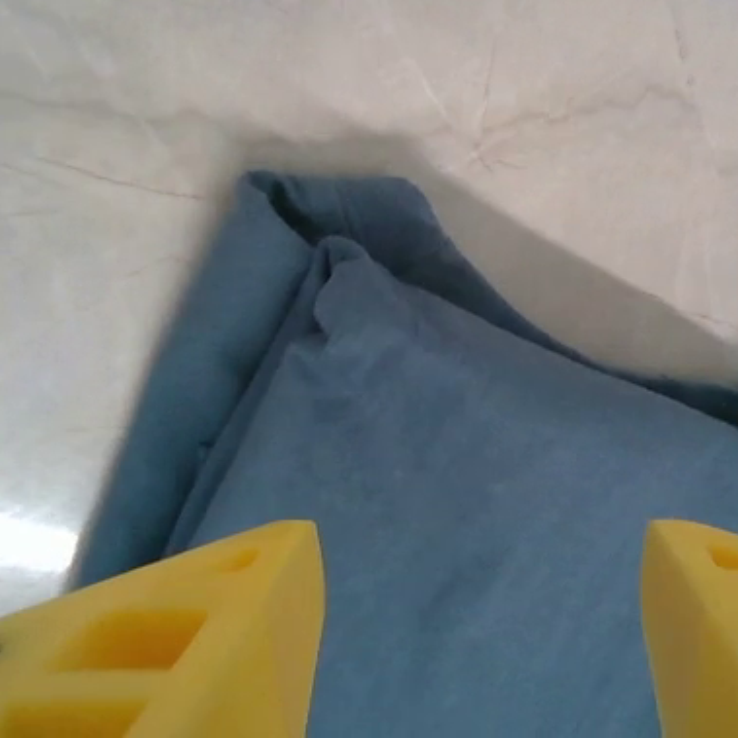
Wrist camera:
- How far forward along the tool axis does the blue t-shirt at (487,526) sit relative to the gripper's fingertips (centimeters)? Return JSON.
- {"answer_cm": 9.3}
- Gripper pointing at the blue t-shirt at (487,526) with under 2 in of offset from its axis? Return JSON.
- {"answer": false}
